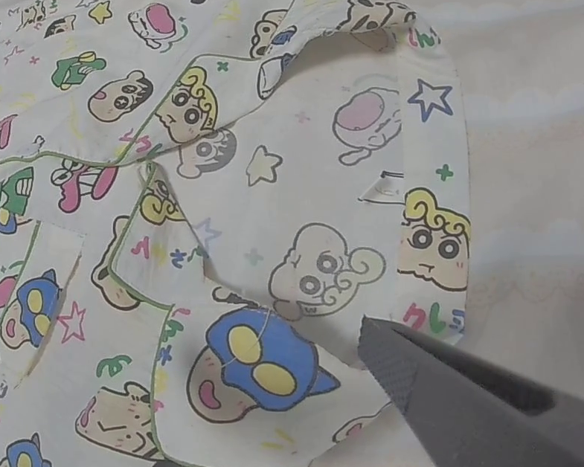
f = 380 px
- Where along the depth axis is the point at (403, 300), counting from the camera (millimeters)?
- 170 mm
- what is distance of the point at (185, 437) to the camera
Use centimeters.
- 14.7 cm
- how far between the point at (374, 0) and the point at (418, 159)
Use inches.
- 3.6 in
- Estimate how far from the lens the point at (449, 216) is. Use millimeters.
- 180 mm
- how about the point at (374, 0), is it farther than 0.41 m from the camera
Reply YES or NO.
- NO
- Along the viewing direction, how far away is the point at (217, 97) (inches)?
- 8.5 in
